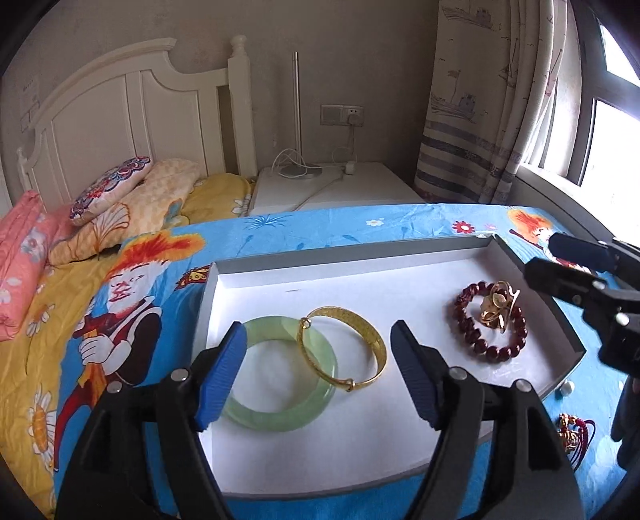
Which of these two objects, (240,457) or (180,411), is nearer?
(180,411)

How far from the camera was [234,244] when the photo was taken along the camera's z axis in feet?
0.854

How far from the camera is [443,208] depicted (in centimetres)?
33.0

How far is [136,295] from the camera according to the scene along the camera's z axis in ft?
0.650

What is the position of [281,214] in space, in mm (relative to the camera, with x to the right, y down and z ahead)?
(-49, -62, 307)

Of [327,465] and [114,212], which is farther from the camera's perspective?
[114,212]

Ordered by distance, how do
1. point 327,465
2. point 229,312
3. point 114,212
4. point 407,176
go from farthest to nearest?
1. point 407,176
2. point 114,212
3. point 229,312
4. point 327,465

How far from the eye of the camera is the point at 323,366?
0.132 metres

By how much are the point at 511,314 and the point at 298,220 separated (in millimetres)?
255

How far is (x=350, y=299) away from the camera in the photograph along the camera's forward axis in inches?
7.76

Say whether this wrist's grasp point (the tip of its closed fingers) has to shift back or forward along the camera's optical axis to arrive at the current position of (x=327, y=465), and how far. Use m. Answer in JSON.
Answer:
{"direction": "back", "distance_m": 0.028}

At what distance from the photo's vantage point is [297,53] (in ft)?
1.978

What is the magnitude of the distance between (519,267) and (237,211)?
661 mm

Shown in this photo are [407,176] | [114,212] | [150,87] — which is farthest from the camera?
[407,176]

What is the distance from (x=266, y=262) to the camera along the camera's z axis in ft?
0.651

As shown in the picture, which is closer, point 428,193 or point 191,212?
point 191,212

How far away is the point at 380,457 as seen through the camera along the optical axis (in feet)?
0.344

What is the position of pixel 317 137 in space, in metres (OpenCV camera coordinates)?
(-0.007, -0.496, 0.880)

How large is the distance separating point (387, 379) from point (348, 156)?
95.3 cm

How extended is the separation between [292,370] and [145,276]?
193 millimetres

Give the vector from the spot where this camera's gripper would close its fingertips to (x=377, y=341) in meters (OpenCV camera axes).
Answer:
(0.039, 0.018, 0.027)

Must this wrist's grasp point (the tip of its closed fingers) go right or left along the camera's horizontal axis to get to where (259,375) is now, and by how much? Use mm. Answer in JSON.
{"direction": "left", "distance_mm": 39}

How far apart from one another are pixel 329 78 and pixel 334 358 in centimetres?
95.8

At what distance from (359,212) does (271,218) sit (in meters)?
0.114

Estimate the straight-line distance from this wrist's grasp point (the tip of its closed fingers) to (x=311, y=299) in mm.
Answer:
67

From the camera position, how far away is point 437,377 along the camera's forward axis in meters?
0.071

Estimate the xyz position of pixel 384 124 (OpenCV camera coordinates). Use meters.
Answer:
(0.265, -0.572, 0.872)
